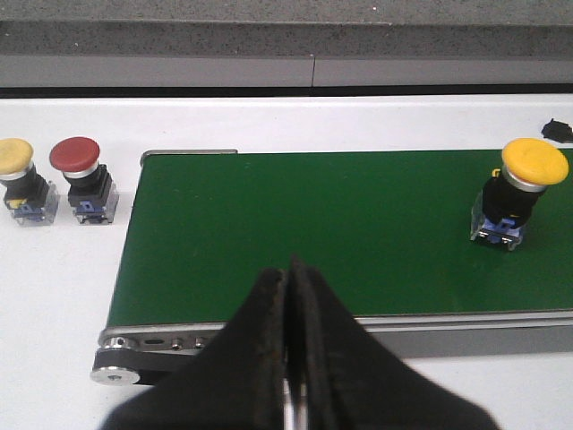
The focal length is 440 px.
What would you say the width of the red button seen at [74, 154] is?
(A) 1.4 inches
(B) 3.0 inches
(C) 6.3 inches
(A)
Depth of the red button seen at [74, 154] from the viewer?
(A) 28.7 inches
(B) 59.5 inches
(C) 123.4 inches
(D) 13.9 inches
(D)
